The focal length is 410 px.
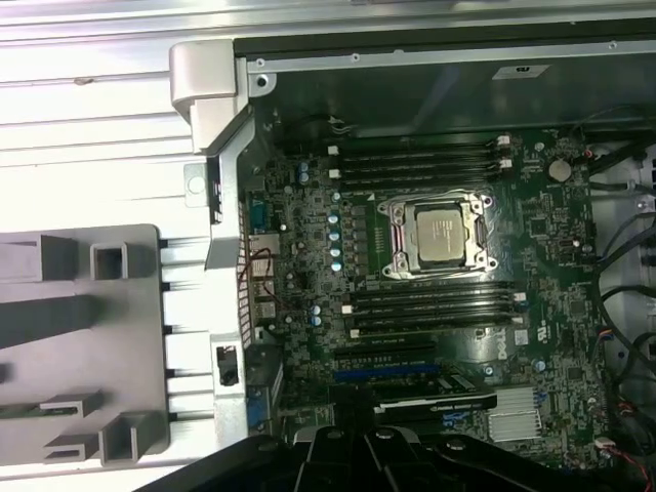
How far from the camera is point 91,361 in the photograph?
36.2 centimetres

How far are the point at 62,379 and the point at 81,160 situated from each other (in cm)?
20.1

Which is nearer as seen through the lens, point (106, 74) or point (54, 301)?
point (54, 301)

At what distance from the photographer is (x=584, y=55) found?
216 mm

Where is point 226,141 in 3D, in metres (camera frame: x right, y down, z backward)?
(-0.055, -0.061, -0.223)

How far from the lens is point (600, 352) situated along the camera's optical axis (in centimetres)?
35.9

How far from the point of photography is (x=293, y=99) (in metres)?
0.260

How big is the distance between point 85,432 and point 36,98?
1.018ft

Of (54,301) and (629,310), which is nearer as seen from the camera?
(54,301)

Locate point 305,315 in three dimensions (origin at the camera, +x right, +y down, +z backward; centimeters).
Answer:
(-1.8, 5.5, -35.5)

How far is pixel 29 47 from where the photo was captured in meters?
0.378

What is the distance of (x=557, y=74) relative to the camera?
25.3cm

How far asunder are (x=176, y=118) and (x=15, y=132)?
0.151m

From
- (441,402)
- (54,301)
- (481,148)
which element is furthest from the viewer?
(481,148)

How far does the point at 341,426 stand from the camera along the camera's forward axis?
4.92 inches

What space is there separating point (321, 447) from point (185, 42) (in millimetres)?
205

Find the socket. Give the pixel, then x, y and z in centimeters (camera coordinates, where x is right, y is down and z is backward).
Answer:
(441, 231), at (10.0, -1.8, -35.3)

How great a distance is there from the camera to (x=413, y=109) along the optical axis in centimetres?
30.2
